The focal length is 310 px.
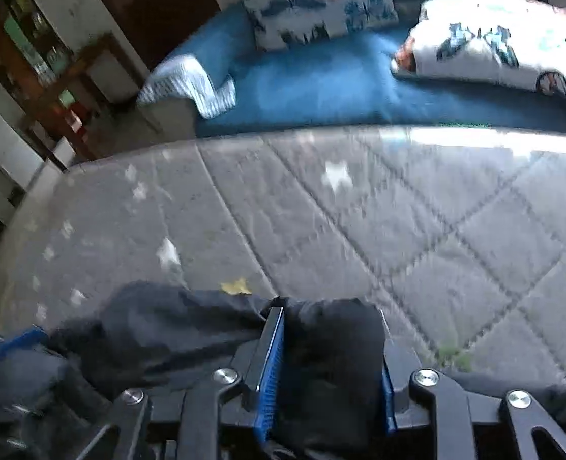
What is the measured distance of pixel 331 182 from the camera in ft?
0.588

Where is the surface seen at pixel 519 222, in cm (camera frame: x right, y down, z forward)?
(11.3, -0.4, 11.8)

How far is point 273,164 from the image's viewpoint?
21.4 centimetres

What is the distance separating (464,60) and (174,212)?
0.765 m

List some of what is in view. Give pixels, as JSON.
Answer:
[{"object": "jacket", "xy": [330, 351]}]

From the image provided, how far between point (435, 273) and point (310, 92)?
2.674 feet

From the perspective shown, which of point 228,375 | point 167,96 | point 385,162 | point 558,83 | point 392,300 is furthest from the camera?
point 167,96

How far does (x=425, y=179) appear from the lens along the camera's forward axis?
155 mm

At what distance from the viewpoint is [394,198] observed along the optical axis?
154 millimetres

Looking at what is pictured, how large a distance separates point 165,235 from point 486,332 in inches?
8.08

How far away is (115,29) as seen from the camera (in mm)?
1523

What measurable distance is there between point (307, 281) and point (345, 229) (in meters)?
0.033

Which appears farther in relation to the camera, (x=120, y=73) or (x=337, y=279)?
(x=120, y=73)

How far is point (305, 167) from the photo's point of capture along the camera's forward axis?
0.647ft

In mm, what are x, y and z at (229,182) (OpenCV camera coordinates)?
(-39, -34, 222)

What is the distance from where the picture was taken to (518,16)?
53.0 centimetres

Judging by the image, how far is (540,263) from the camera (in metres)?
0.102

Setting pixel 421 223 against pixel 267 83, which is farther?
pixel 267 83
